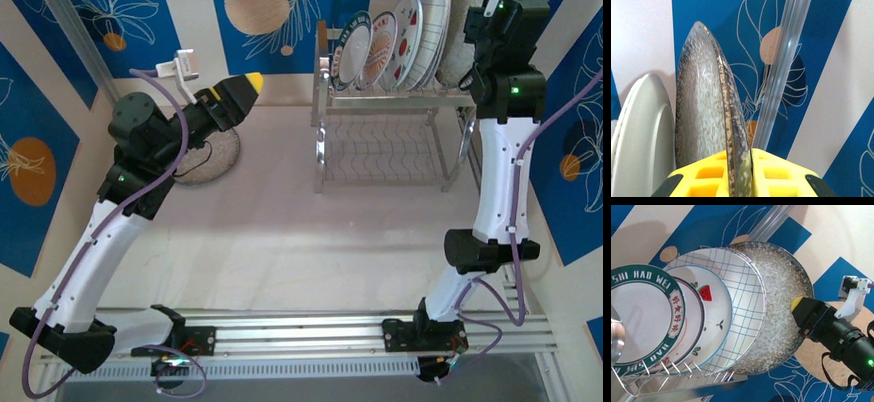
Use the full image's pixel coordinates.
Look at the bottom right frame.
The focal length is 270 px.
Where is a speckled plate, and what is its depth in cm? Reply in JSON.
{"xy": [782, 288], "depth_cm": 49.5}
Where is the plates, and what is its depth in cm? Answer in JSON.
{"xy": [724, 309], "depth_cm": 46.8}
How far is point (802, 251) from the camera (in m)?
0.809
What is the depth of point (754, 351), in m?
0.470
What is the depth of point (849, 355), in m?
0.406
